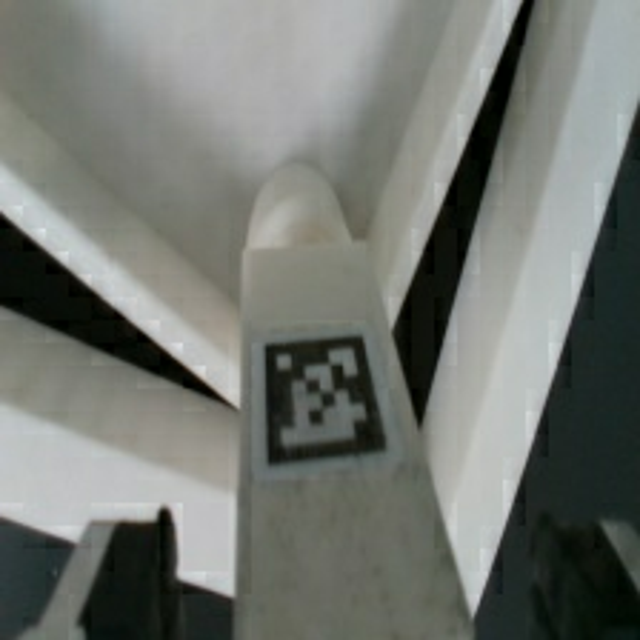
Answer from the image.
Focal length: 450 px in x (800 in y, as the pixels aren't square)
camera to pixel (458, 92) distance pls
Answer in centimetres. A rough figure will do. Return JSON.
=> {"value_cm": 12}
Given pixel (255, 204) and pixel (604, 507), return the one closer to the camera. Return JSON.
=> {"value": "pixel (255, 204)"}
What's the depth of pixel (27, 247) in this frame? Answer in centimetres. A rough figure will do. Return JSON.
=> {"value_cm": 14}
Estimate depth: pixel (484, 321). Answer in centimetres. A rough figure will do. Return JSON.
=> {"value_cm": 14}
How far does the camera sit from pixel (478, 450)? Answer in centimetres. A rough figure will do. Return JSON.
=> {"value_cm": 14}
